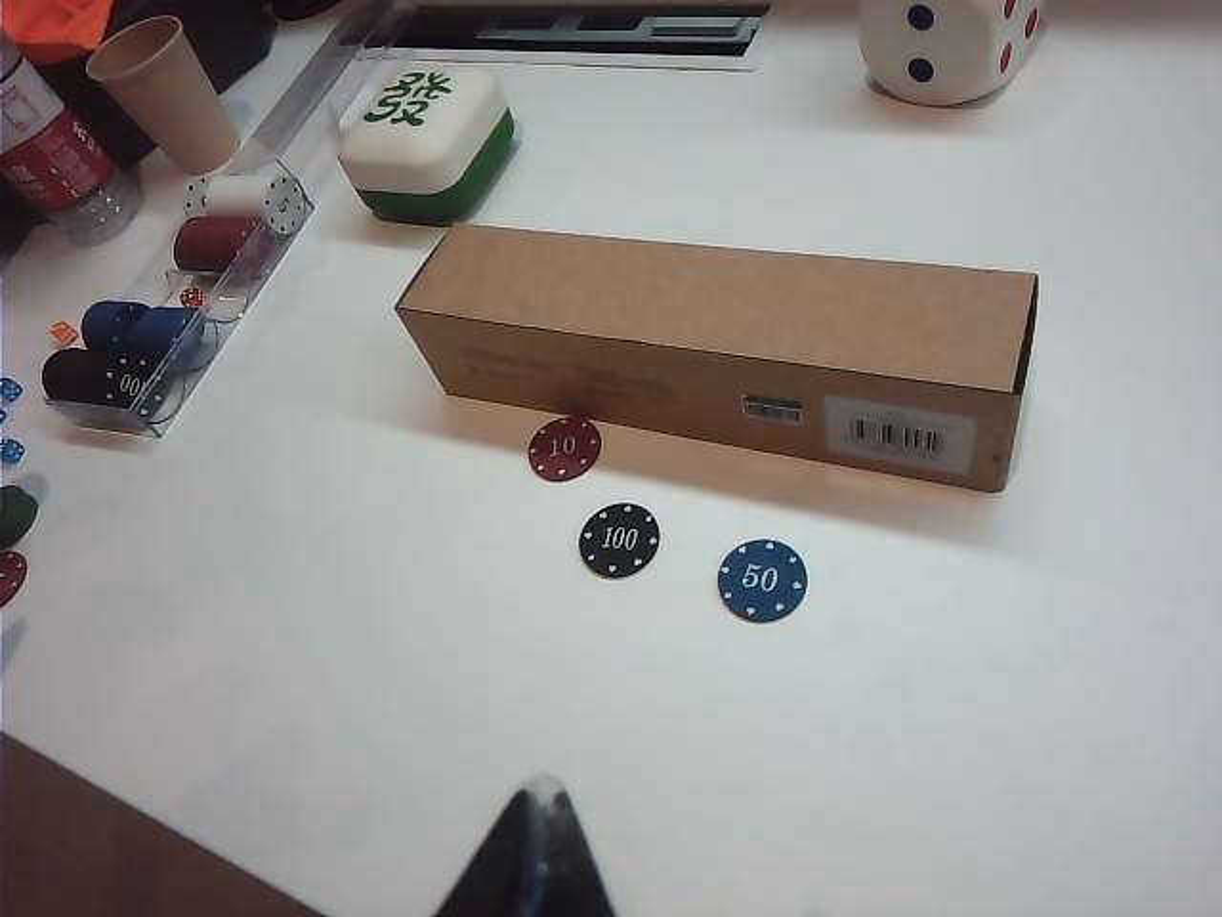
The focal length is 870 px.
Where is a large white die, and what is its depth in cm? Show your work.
Location: (936, 52)
Edges: (863, 52), (1028, 52)
Span in pixels = 1028 - 863 = 165 px
Real span ~ 9.4 cm
Distance from the camera = focal length * real span / span in pixels = 870 * 9.4 / 165 = 49.6 cm
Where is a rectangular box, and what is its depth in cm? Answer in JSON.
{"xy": [846, 362], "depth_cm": 35.1}
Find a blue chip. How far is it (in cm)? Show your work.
Location: (760, 577)
Edges: (718, 580), (806, 580)
Span in pixels = 806 - 718 = 88 px
Real span ~ 3.8 cm
Distance from the camera = focal length * real span / span in pixels = 870 * 3.8 / 88 = 37.6 cm
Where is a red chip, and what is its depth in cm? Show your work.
Location: (566, 447)
Edges: (539, 473), (590, 422)
Span in pixels = sqrt((590 - 539)**2 + (473 - 422)**2) = 72 px
Real span ~ 3.8 cm
Distance from the camera = focal length * real span / span in pixels = 870 * 3.8 / 72 = 45.9 cm
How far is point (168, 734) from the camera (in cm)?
40.6
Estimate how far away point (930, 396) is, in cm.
34.2
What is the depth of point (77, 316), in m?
0.619
